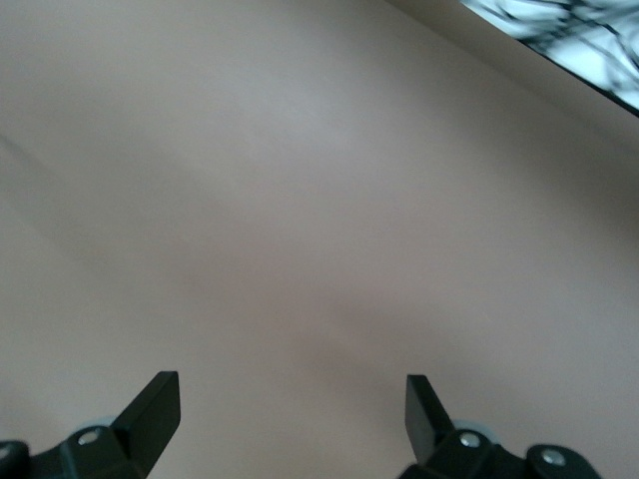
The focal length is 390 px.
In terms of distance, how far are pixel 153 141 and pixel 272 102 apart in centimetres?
17.6

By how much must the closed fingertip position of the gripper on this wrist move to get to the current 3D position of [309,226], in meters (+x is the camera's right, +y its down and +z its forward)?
(-0.006, -0.079, 0.344)

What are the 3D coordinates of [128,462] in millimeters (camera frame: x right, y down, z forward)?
(-46, 53, 91)

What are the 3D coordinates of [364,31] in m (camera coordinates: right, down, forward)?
(0.054, -0.262, 0.480)

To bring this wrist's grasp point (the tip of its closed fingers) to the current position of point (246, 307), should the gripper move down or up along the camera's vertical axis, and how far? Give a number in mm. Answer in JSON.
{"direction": "down", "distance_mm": 32}

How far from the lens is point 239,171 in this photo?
0.52 meters

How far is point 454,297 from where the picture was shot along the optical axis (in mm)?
484

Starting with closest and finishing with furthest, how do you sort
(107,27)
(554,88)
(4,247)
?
(554,88) < (107,27) < (4,247)

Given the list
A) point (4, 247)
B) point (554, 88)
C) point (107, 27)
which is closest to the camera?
point (554, 88)

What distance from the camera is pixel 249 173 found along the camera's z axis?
514 millimetres

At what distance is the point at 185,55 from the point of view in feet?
1.70

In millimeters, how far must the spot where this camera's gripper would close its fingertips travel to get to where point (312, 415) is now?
403

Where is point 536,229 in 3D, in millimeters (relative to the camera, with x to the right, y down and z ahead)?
(259, -15, 464)

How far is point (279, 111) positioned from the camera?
502mm

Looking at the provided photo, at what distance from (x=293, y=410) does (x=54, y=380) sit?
376 mm

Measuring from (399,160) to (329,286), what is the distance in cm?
18.5

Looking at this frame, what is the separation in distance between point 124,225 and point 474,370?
0.52 metres

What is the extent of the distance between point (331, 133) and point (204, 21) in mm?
230

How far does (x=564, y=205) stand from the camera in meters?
0.46

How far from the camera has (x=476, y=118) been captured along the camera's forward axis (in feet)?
1.53

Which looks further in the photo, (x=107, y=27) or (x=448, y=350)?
(x=107, y=27)

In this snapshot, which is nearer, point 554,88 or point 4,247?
point 554,88

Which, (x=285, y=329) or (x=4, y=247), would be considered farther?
(x=4, y=247)

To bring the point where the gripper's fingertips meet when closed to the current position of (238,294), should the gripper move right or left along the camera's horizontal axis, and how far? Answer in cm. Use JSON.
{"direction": "left", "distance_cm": 10.4}

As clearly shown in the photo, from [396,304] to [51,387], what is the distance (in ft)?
1.77

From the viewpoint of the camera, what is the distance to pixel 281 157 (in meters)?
0.51

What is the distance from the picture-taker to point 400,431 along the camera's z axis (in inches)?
19.94
